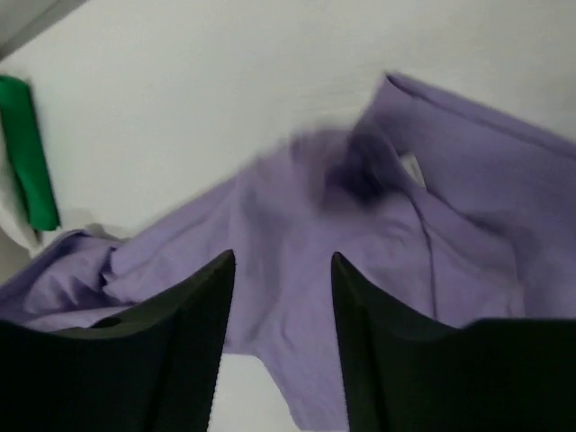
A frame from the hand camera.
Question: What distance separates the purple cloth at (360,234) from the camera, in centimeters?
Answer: 25.6cm

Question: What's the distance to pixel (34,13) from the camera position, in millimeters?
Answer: 437mm

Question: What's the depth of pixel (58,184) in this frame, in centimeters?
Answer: 52.8cm

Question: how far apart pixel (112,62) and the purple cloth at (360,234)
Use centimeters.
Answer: 32.7cm

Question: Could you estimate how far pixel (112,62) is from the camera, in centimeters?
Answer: 37.9cm

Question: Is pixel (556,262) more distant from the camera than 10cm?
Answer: yep

